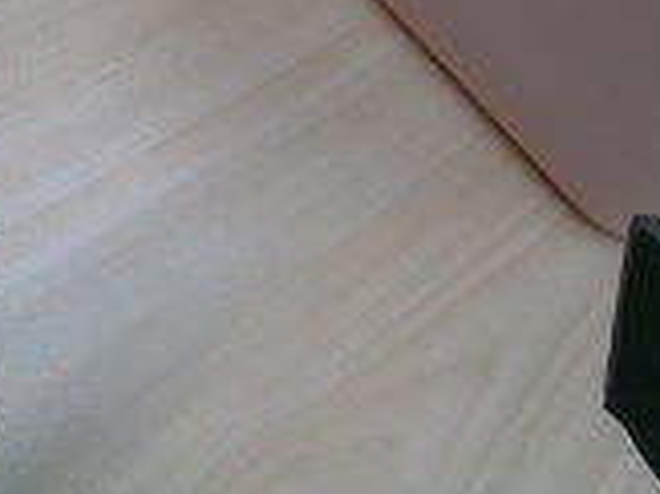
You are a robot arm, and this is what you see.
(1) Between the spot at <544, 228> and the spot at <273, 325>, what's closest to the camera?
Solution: The spot at <273, 325>
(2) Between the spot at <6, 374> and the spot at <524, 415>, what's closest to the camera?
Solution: The spot at <6, 374>
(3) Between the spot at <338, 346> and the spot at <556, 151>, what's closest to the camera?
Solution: The spot at <338, 346>
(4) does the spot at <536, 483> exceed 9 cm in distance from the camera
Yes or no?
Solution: Yes
